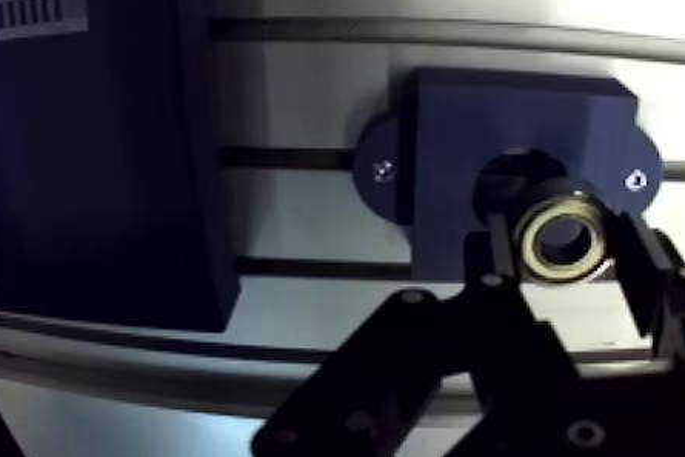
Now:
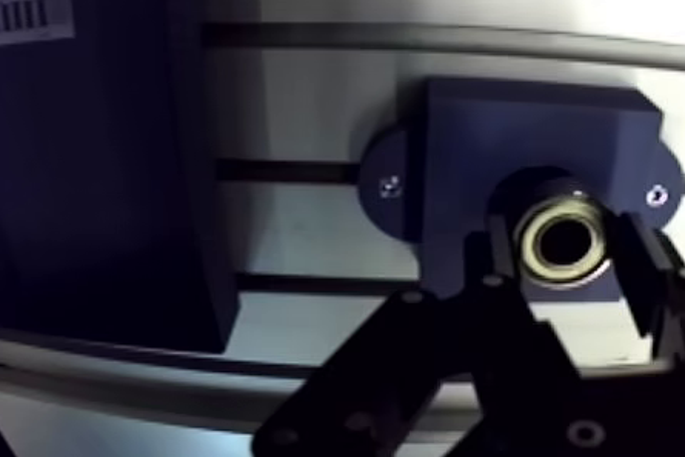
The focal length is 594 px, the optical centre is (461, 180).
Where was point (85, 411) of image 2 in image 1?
[89, 396]
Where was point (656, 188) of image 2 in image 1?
[636, 173]
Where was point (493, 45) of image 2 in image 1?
[479, 38]
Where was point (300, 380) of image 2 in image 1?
[298, 364]
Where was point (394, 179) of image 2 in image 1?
[387, 163]
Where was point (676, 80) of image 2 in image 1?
[653, 70]
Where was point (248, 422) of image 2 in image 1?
[247, 405]
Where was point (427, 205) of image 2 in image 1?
[417, 187]
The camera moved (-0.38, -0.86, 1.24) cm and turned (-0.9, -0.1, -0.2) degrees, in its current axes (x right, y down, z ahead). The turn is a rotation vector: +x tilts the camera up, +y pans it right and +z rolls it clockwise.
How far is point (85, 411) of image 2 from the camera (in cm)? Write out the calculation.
In image 1: (89, 396)
Lens distortion: too large to triangulate
Depth by eye ≈ 24.0 cm
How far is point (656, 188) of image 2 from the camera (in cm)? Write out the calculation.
In image 1: (636, 173)
Lens distortion: too large to triangulate
Depth by eye ≈ 20.9 cm
